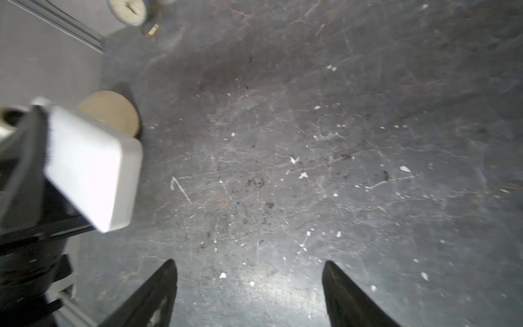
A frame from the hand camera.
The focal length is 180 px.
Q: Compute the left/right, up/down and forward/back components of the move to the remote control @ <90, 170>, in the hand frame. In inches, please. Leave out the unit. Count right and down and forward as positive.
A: (-3.5, -1.5, 1.2)
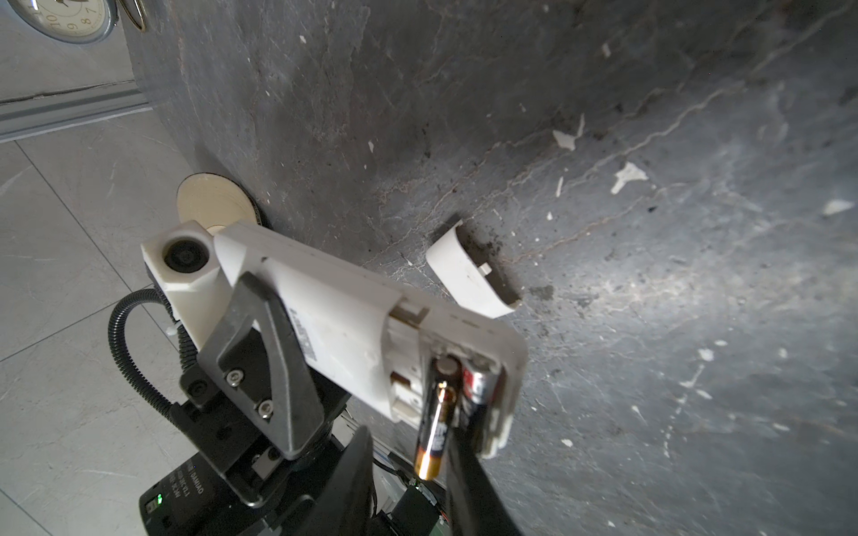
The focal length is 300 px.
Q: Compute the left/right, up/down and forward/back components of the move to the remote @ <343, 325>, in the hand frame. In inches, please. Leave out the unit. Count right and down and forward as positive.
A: (-0.8, -1.3, 0.5)
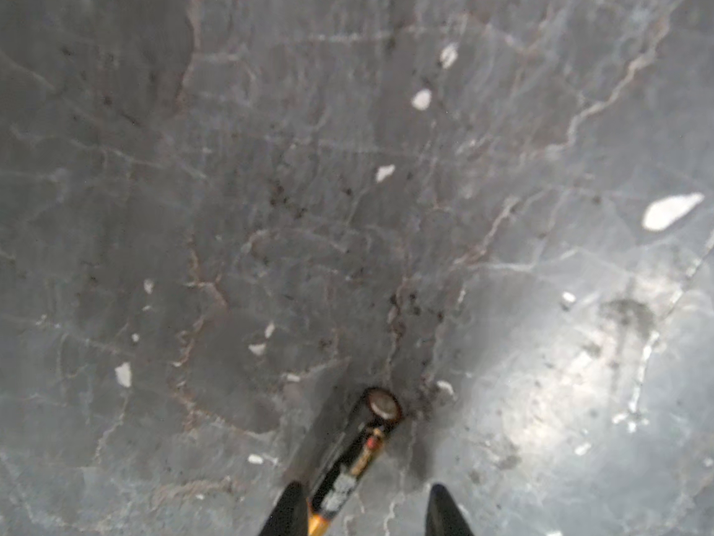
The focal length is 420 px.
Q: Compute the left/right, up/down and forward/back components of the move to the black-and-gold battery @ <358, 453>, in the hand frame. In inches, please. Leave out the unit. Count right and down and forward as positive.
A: (0.0, -0.5, 0.1)
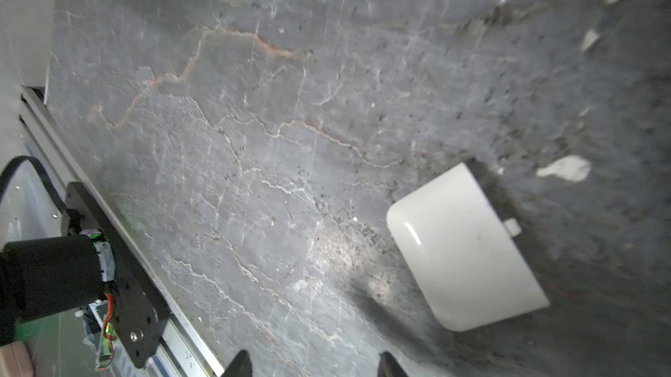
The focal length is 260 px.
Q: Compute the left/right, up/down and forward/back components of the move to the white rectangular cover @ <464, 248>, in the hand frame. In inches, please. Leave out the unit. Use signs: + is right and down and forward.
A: (2.2, -1.4, 0.6)
